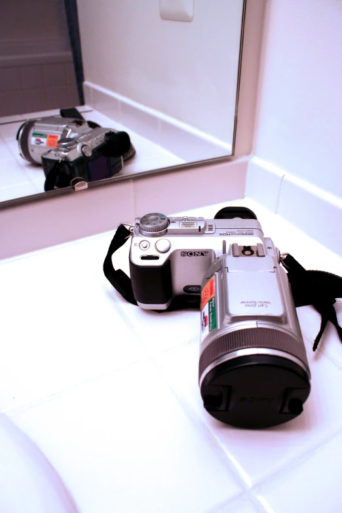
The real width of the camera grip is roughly 4 centimetres.
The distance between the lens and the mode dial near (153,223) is 53 centimetres.
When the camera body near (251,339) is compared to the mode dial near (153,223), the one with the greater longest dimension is the camera body.
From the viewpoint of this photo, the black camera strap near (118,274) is 60 centimetres away.
